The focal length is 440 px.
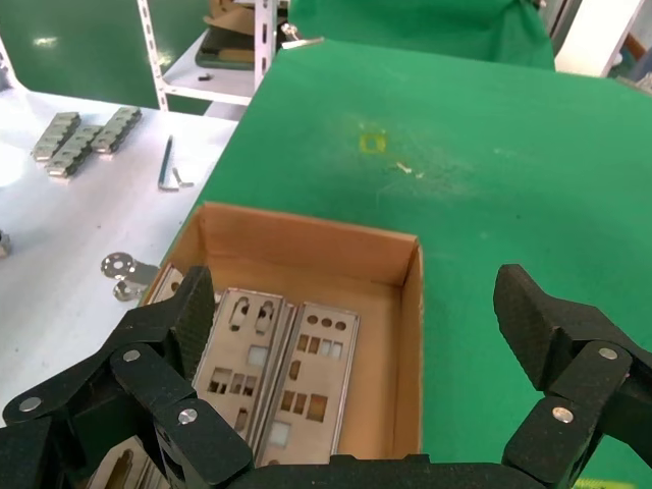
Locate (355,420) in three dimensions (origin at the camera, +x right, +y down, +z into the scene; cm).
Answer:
(1.9, 11.8, 29.5)

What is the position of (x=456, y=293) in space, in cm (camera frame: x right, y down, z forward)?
(11.1, 4.2, 37.8)

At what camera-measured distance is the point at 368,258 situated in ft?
1.19

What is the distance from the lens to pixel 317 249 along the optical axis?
36.4 centimetres

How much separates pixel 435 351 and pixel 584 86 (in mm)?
580

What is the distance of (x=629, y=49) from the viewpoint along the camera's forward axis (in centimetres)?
302.4

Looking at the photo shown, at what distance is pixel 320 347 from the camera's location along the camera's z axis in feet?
1.06

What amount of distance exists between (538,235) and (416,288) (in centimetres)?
18.9

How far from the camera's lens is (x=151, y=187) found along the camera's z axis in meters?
0.60

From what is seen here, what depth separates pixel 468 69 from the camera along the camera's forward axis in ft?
2.29

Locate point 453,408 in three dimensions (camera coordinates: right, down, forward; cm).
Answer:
(8.9, 11.4, 30.6)

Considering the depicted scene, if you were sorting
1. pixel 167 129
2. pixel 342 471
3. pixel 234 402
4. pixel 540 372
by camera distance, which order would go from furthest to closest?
pixel 167 129 → pixel 234 402 → pixel 540 372 → pixel 342 471

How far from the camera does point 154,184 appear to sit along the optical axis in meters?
0.60

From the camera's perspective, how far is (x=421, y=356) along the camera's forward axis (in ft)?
0.90

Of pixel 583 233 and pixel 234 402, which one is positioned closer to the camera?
pixel 234 402

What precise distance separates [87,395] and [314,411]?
0.683ft

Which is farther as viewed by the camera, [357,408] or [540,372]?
[357,408]

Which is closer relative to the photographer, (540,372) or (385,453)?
(540,372)

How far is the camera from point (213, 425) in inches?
3.33

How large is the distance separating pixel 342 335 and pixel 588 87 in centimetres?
61.8

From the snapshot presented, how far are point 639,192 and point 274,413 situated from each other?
0.48m

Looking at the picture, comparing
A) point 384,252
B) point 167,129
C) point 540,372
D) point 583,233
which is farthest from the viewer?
point 167,129

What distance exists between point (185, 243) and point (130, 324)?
0.704 feet
